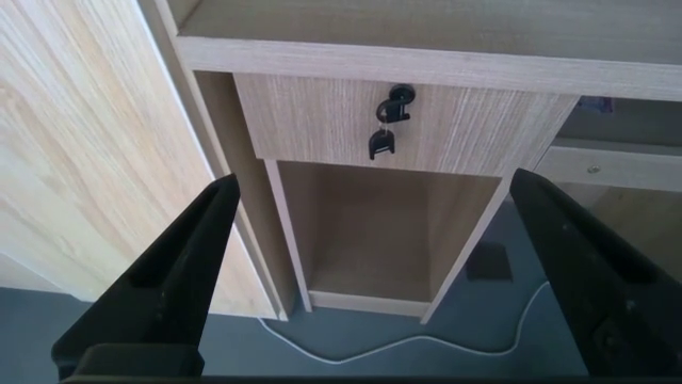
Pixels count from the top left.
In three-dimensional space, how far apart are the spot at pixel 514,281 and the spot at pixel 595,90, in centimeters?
77 centimeters.
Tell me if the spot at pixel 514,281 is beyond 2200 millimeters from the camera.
No.
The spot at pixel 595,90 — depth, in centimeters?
26 centimeters.
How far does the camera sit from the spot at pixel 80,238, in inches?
20 inches.
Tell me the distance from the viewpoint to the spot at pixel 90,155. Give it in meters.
0.36 meters.
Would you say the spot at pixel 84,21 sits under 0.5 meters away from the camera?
Yes.
